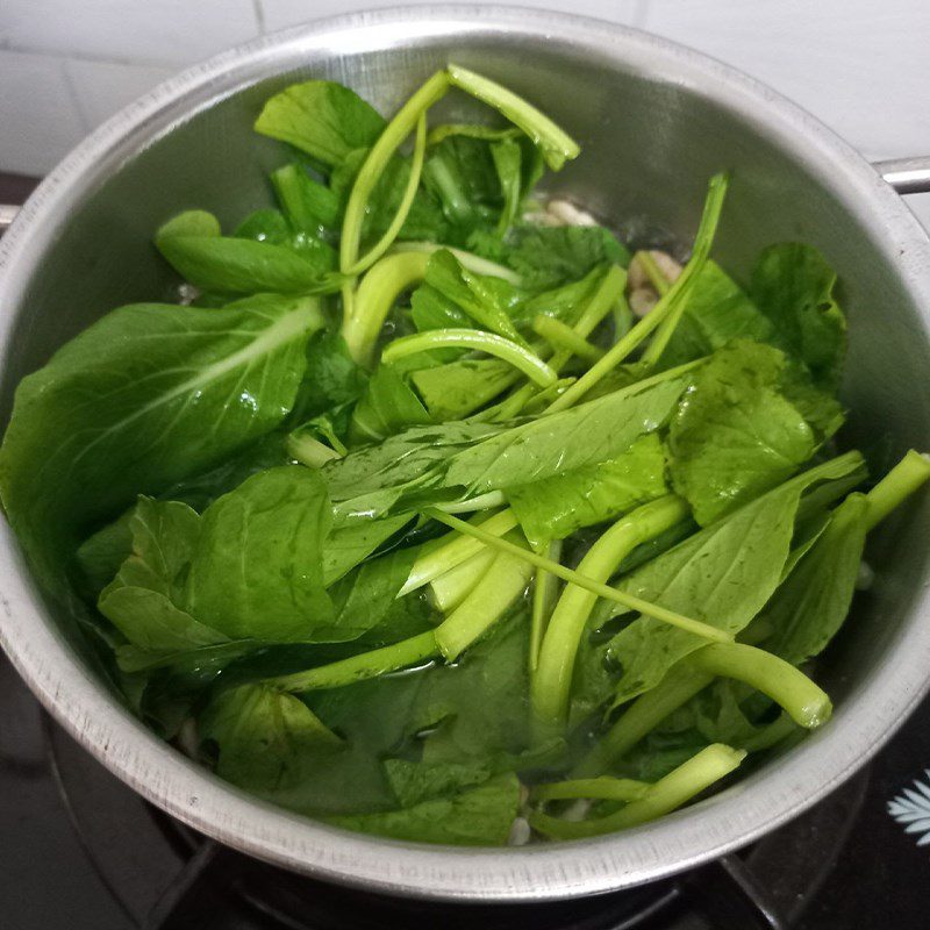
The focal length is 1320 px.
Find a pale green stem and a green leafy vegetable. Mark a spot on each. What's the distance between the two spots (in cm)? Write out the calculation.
Pale green stem: at (586, 582), depth ~ 29.6 cm
Green leafy vegetable: at (715, 577), depth ~ 29.9 cm
Offset across the image ~ 2.9 cm
Depth offset = 29.9 - 29.6 = 0.3 cm
Distance = sqrt(offset across the image**2 + depth offset**2) = sqrt(2.9**2 + 0.3**2) = 2.9 cm
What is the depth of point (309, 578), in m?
0.27
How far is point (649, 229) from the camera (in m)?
0.40
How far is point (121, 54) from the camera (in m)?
0.42
